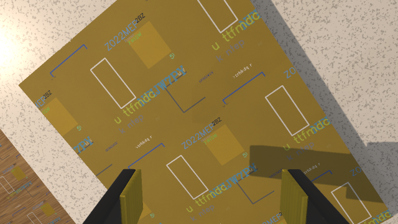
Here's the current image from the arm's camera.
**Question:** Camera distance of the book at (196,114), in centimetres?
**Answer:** 16.1

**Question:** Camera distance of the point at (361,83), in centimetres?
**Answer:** 16.6

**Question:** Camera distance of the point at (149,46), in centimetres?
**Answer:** 15.3

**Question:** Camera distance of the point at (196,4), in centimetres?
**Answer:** 14.7

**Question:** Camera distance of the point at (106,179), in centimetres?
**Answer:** 17.4

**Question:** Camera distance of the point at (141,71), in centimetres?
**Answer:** 15.7

